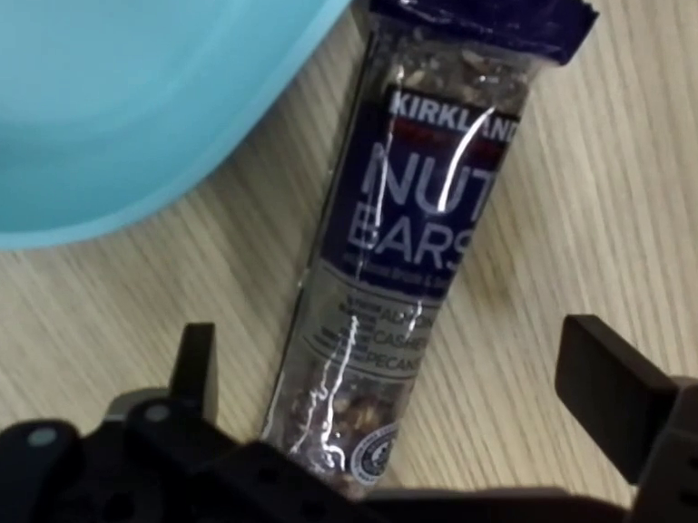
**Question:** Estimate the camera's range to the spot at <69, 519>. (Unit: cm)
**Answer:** Maybe 9.4cm.

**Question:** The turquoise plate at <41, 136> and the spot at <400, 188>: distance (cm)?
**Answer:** It's about 8.5cm.

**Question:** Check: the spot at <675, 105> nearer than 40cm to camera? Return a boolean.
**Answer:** True

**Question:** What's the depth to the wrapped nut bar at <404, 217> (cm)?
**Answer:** It's 15.3cm away.

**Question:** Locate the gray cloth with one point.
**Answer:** I can't find the gray cloth in this picture.

